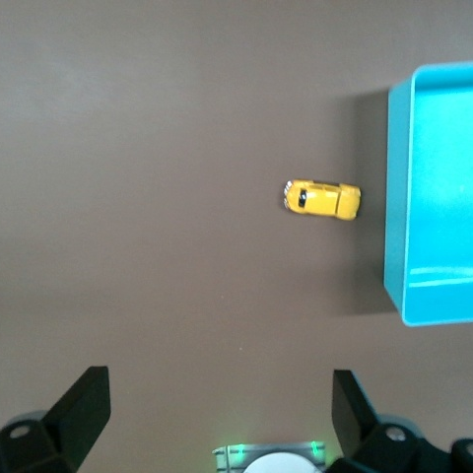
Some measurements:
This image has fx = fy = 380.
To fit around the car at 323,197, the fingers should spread 4.7 cm.
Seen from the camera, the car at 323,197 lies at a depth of 53.0 cm.
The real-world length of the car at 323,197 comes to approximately 10.7 cm.
